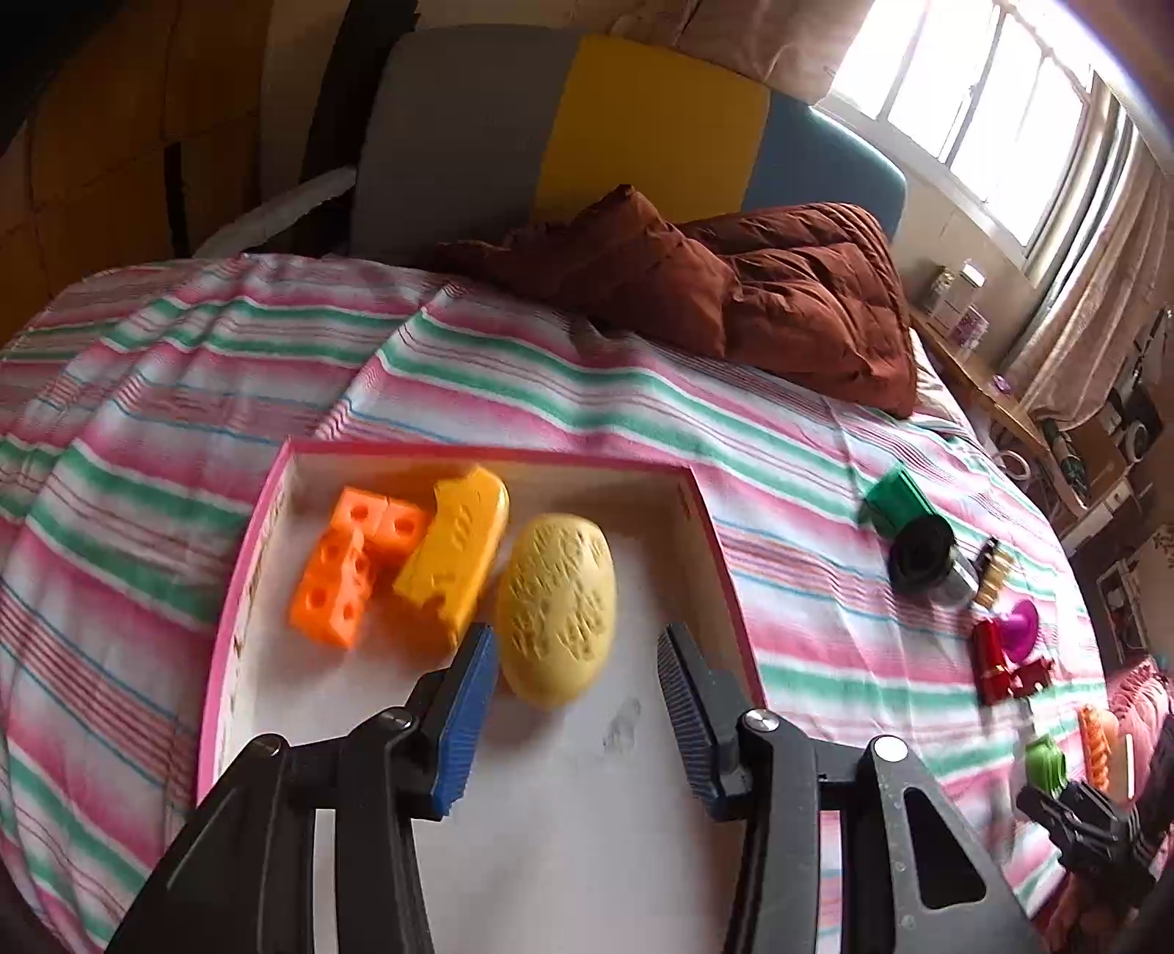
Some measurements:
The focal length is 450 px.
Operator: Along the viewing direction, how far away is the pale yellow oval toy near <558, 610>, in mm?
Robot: 148mm
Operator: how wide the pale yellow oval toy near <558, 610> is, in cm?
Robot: 4.4cm
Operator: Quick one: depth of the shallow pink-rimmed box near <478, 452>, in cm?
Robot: 18.7cm
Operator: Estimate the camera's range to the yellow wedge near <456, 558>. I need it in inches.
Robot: 6.2in
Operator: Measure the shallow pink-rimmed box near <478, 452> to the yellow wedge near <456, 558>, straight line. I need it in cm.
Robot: 5.1cm
